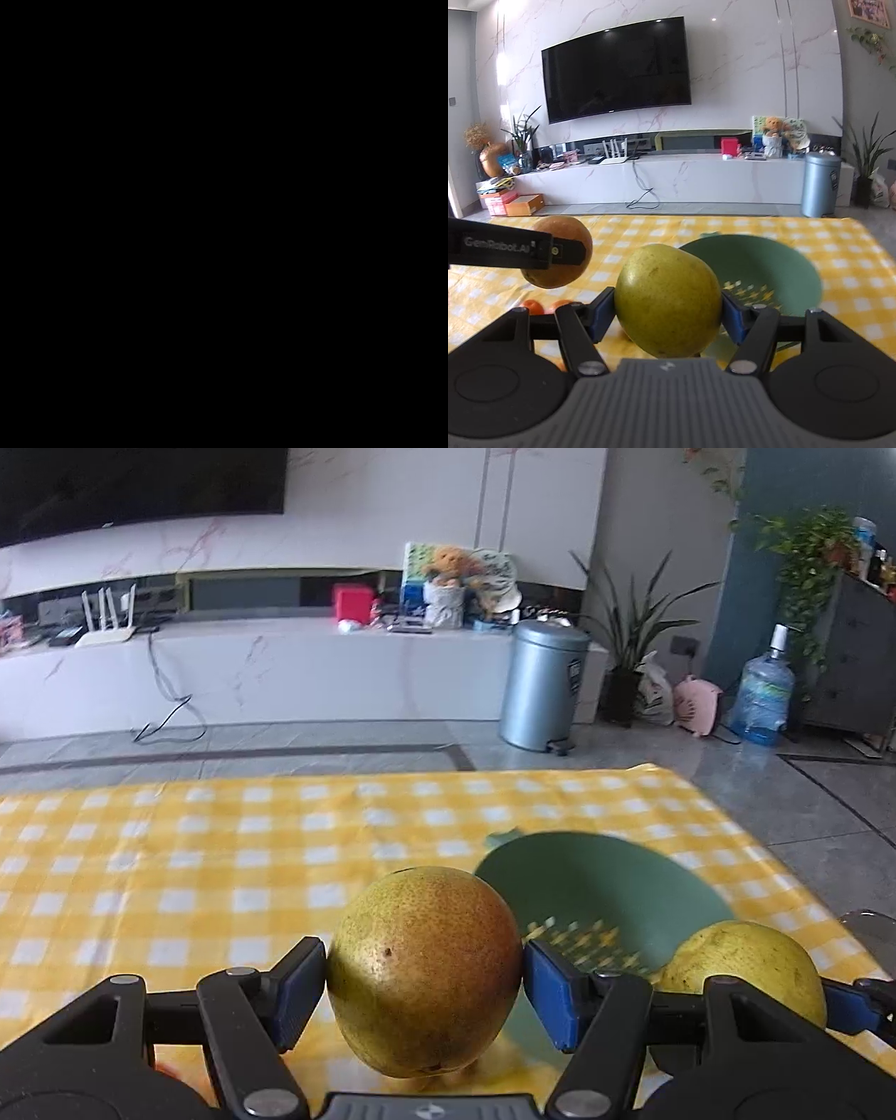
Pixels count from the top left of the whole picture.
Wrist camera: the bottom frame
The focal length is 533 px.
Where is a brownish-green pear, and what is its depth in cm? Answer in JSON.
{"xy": [423, 978], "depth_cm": 12.6}
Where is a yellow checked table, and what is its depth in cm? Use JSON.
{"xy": [71, 888], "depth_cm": 39.0}
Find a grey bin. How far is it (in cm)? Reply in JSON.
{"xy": [545, 684], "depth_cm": 161.2}
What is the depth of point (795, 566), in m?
1.947
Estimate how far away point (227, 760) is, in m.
1.465
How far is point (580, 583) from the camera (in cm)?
195.3
